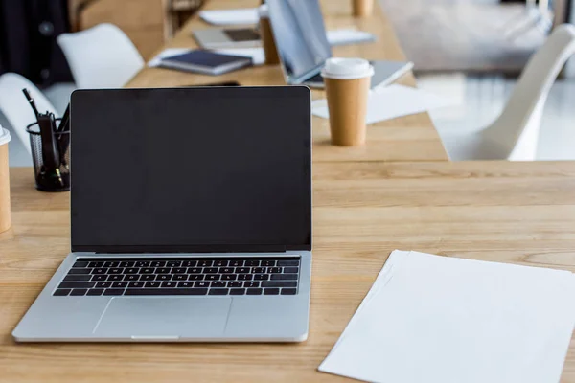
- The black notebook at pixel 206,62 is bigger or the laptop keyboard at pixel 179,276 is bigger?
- the laptop keyboard
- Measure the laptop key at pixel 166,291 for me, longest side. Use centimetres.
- 9 centimeters
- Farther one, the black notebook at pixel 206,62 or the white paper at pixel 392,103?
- the black notebook
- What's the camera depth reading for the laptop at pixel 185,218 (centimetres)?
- 138 centimeters
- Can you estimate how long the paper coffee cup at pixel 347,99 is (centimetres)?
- 13 centimeters
